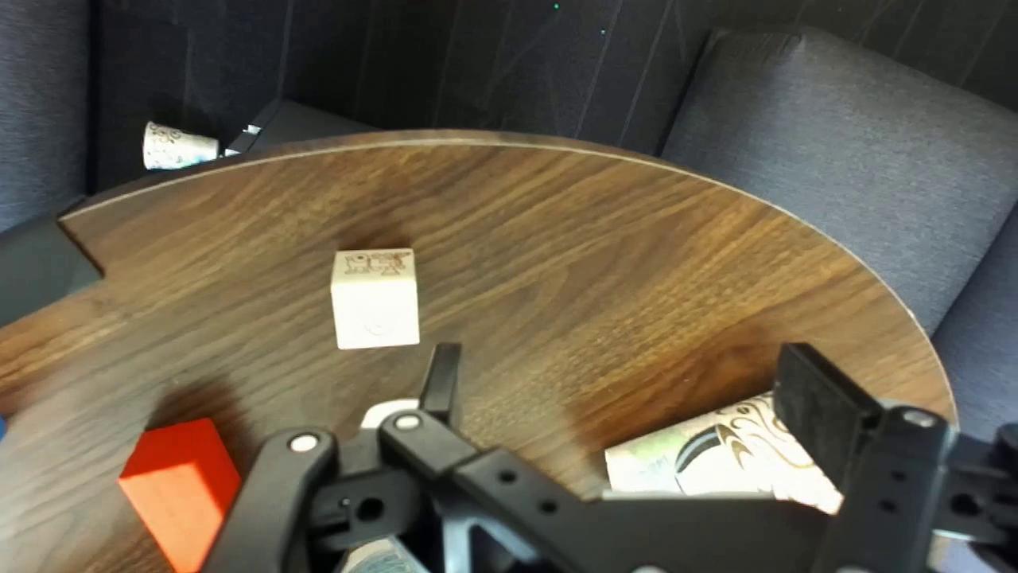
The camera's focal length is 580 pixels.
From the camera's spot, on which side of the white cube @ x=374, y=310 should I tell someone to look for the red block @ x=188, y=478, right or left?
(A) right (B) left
B
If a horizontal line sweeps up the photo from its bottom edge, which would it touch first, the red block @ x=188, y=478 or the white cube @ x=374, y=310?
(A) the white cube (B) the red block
B
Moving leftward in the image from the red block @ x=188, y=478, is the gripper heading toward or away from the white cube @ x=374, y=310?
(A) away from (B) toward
A
